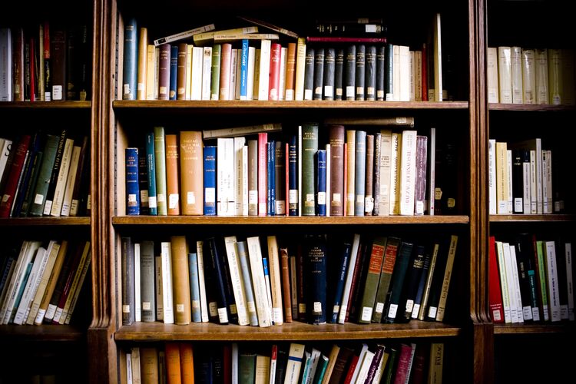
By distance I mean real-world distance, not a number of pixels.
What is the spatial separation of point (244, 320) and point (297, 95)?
0.81 metres

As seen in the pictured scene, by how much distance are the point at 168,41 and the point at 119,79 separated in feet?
0.71

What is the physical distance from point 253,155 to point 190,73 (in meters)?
0.37

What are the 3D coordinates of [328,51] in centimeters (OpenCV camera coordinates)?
(14, -49, 133)

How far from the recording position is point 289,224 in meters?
1.37

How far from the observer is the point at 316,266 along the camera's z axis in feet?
4.33

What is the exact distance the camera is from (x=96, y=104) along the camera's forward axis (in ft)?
4.01

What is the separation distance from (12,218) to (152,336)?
23.1 inches

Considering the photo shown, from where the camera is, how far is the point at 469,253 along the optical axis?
126 cm

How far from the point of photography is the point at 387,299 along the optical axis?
1.34 m

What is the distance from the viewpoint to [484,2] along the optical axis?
126 cm

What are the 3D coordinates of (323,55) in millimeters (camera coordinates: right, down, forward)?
(124, -474, 1319)

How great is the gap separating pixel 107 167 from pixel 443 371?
1.35m

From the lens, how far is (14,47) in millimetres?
1288

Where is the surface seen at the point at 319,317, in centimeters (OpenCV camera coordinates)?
(11, 44, 132)

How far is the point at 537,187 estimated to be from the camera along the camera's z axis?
134cm

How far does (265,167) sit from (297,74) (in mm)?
346

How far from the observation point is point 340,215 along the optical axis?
4.25 feet
